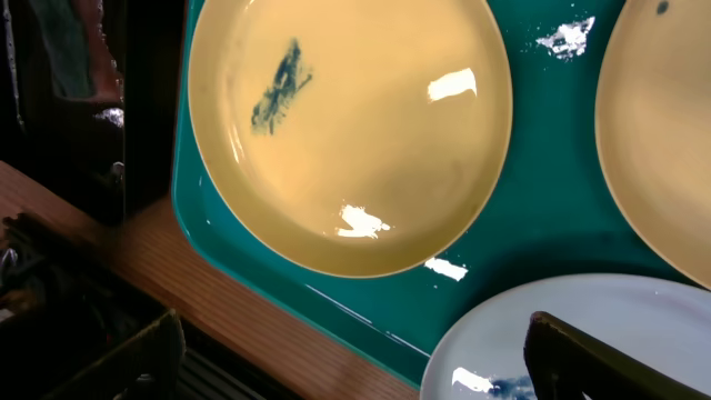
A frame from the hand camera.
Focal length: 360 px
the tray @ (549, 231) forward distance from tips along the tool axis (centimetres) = 8.9
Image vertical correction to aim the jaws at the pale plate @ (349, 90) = up
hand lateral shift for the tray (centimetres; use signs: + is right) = 10.0
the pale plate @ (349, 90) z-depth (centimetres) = 20.1
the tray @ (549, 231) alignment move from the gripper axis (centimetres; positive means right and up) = (10.0, -2.0)
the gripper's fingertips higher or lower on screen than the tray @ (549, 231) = lower
